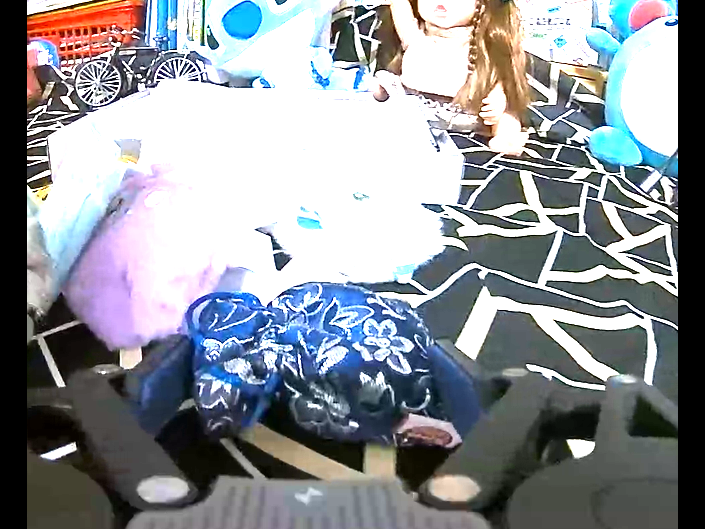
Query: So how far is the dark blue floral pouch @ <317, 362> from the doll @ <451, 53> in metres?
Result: 0.460
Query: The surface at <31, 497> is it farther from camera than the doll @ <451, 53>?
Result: Nope.
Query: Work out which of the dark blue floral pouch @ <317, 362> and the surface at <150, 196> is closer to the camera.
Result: dark blue floral pouch @ <317, 362>
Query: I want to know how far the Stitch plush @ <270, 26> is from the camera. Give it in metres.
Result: 0.493
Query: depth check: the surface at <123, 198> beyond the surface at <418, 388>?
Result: Yep.
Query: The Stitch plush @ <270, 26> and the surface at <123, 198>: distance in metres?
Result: 0.392
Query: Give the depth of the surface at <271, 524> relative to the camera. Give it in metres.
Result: 0.056
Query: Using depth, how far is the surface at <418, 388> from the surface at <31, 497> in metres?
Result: 0.111
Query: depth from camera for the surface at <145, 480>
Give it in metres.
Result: 0.063
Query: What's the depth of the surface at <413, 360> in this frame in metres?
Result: 0.147
